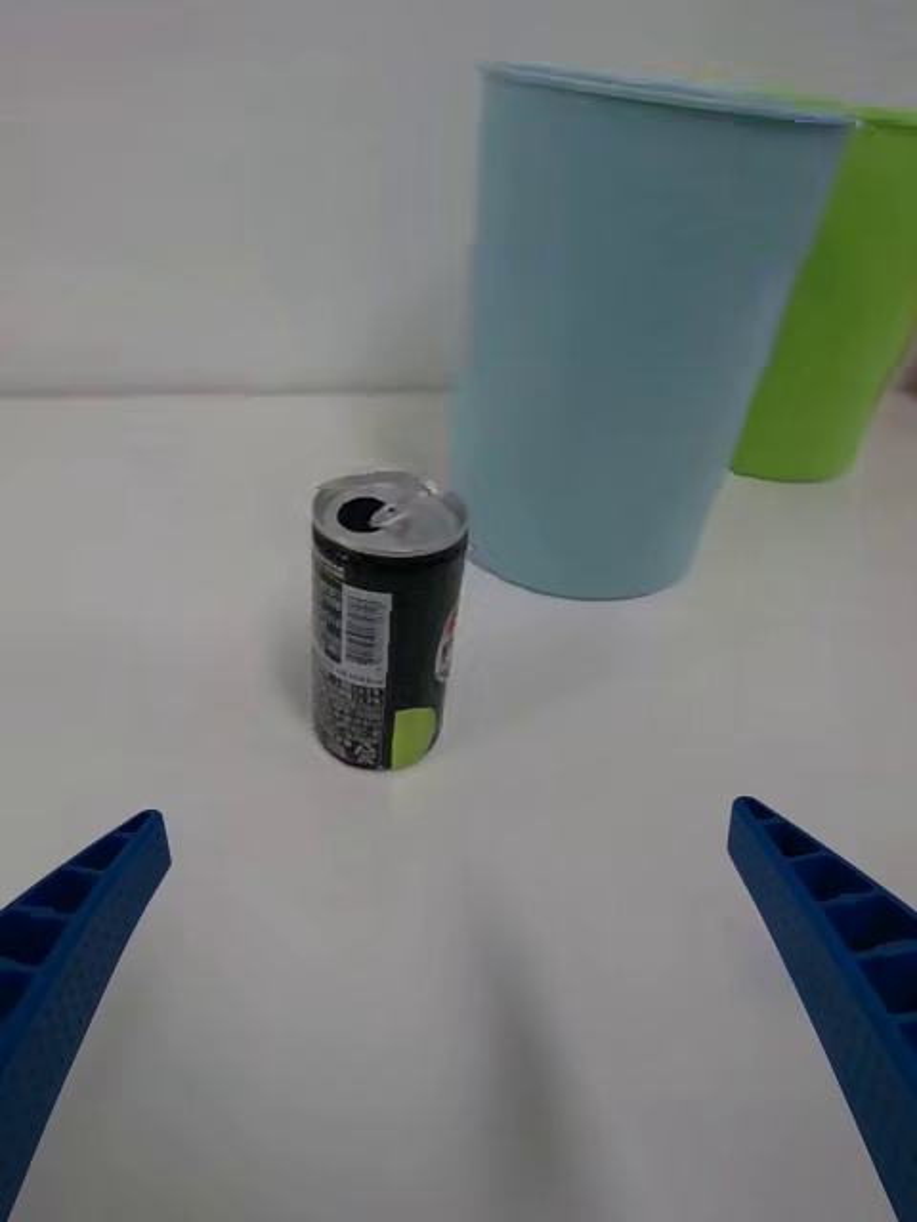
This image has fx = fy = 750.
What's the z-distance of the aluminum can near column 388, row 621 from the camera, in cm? 24.7 cm
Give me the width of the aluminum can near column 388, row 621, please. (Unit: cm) 5.1 cm
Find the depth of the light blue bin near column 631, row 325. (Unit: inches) 12.3 in
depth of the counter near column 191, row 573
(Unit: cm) 39.3 cm
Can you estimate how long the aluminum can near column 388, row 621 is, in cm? 11.3 cm
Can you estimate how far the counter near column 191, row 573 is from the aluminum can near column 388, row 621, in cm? 18.9 cm
